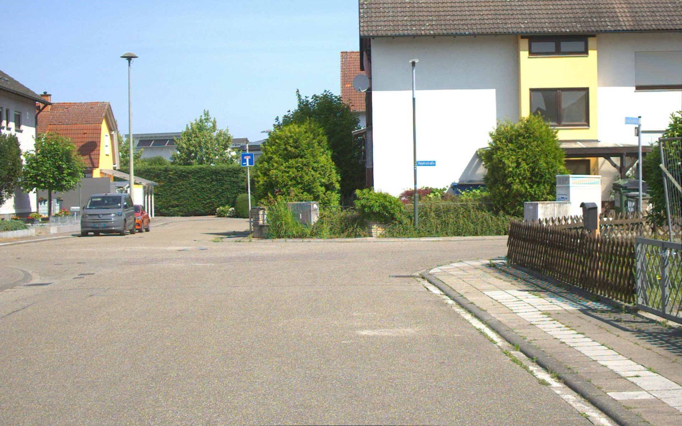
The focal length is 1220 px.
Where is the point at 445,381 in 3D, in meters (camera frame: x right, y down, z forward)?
(0.83, 1.34, 9.49)

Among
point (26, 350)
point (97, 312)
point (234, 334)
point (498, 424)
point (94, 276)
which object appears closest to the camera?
point (498, 424)

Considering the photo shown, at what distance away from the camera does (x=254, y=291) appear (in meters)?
17.4

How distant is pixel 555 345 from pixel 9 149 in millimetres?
36488

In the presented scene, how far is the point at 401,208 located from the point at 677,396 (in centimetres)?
2716

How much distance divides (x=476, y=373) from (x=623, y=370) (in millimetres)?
1177

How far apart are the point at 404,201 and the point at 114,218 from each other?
2114 centimetres

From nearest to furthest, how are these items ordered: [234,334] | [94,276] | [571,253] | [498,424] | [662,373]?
[498,424]
[662,373]
[234,334]
[571,253]
[94,276]

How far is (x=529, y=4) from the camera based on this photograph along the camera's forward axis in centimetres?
4326

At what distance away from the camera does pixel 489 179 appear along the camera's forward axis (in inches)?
1659

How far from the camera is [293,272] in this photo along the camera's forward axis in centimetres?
2108

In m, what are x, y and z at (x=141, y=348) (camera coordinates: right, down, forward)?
(-1.82, 1.27, 11.20)

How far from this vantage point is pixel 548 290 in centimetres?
1680

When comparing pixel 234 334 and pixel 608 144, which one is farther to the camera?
pixel 608 144

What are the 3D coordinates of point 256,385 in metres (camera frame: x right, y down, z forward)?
(-0.62, 1.32, 9.11)

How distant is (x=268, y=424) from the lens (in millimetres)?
7591

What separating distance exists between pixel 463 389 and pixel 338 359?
5.94ft

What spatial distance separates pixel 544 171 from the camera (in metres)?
35.3

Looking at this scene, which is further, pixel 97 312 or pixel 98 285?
pixel 98 285

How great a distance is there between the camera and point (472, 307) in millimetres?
15291

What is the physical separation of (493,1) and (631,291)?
3027cm

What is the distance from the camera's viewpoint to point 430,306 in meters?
15.1

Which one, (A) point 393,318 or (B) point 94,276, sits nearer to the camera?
(A) point 393,318
